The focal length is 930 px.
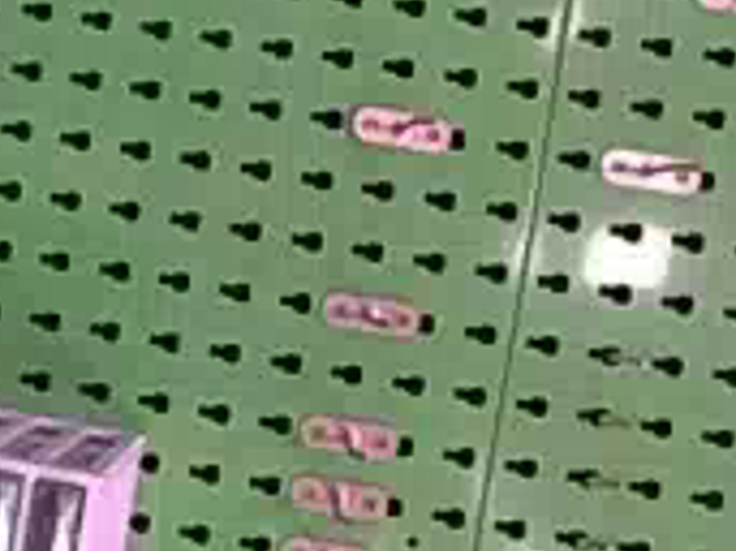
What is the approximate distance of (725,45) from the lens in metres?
0.756

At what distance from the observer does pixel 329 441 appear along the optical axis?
29.42 inches

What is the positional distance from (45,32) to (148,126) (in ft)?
0.378

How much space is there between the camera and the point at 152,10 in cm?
72.9

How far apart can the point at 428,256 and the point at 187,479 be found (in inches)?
10.47

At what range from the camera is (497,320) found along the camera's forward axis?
2.466 ft

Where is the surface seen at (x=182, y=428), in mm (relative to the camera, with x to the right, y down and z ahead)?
(-150, 123, 741)

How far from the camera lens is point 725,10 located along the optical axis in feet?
2.476

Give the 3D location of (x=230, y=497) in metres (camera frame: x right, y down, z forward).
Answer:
(-0.112, 0.178, 0.744)

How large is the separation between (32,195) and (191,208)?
131 millimetres

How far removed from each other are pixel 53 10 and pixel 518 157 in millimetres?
396

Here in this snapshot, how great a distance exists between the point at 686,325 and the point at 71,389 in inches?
19.38

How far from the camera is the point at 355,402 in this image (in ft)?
2.453

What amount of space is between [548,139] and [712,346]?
207 millimetres

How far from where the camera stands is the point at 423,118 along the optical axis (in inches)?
29.25

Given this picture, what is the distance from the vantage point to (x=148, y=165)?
732mm

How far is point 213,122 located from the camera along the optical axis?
73.5 cm

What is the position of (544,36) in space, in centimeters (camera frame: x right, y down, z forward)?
(14.1, -19.4, 76.6)
